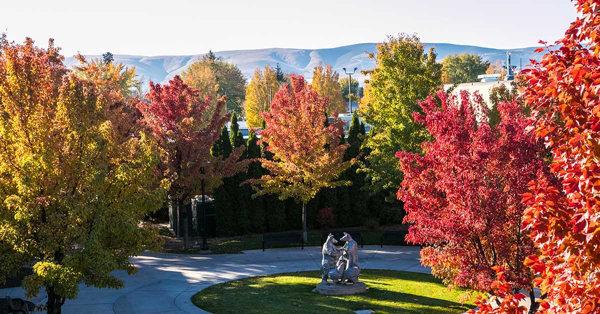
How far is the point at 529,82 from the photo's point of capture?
6.38 meters

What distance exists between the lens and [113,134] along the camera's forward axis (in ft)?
53.0

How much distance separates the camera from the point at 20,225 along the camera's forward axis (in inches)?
547

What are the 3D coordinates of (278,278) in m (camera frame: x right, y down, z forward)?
(-0.77, 4.33, 22.53)

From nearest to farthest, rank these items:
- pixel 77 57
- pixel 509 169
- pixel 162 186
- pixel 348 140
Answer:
1. pixel 509 169
2. pixel 162 186
3. pixel 77 57
4. pixel 348 140

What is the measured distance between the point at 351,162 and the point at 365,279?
27.9 ft

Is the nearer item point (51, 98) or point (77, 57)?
point (51, 98)

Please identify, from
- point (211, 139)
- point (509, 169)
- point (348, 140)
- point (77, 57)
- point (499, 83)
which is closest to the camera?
point (509, 169)

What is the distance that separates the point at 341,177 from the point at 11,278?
58.0ft

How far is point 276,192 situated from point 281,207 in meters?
4.52

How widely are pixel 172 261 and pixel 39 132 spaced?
1302cm

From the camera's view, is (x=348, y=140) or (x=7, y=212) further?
(x=348, y=140)

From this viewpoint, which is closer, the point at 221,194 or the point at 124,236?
the point at 124,236

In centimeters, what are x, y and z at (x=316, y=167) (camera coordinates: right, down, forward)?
(77, 47, 2900)

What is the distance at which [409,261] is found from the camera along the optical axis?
84.4ft

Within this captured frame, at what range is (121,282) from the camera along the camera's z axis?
49.5ft

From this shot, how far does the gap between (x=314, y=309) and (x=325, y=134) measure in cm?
1244

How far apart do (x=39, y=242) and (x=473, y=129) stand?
33.4 feet

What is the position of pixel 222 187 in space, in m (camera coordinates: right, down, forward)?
(-4.03, 1.59, 32.78)

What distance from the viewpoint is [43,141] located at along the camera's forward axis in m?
14.2

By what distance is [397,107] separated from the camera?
96.5ft

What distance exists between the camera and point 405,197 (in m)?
14.9

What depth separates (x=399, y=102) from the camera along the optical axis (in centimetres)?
2912
